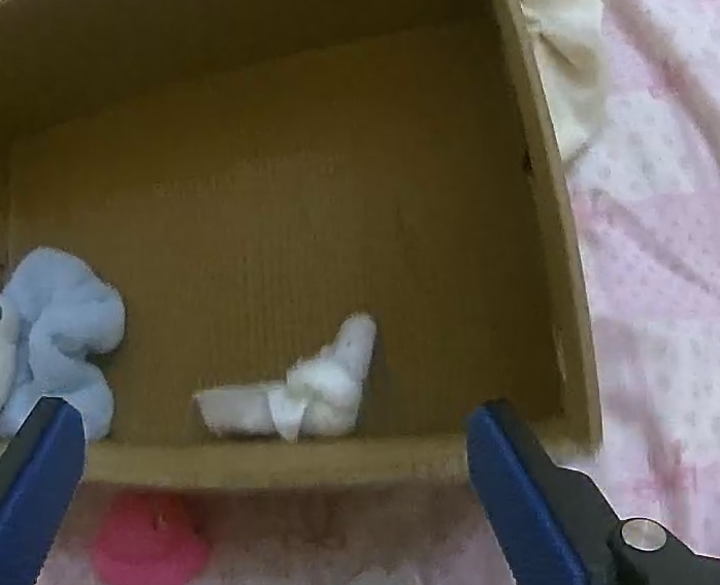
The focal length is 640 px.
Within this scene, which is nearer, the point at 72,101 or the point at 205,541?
the point at 205,541

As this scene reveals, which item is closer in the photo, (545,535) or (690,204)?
(545,535)

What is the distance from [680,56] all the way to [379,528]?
26.9cm

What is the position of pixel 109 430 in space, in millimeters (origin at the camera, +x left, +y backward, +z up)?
(113, -272, -65)

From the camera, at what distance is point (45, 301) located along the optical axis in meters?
0.265

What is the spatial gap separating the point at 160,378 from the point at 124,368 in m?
0.021

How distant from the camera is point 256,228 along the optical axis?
27.4 centimetres

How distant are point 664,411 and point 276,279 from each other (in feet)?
0.543

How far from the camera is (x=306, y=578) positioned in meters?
0.221

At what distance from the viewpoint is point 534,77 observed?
150 mm

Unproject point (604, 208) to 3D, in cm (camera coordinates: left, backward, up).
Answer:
(-11.2, -27.2, 3.6)

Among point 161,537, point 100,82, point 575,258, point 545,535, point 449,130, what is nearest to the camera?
point 545,535

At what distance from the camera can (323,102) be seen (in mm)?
275

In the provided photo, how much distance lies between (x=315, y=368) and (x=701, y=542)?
0.153 metres

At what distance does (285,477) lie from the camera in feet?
0.516

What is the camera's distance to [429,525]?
0.218 meters

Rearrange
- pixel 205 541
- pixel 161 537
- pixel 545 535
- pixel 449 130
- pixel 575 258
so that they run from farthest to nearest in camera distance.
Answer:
pixel 449 130
pixel 205 541
pixel 161 537
pixel 575 258
pixel 545 535

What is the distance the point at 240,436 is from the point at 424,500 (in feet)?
0.248

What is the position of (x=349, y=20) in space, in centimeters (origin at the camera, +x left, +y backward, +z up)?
(0.3, -25.7, 11.7)

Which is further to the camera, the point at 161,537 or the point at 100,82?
the point at 100,82

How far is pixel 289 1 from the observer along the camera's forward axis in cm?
24.0

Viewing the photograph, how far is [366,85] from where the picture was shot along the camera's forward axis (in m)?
0.271

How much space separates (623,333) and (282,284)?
142mm
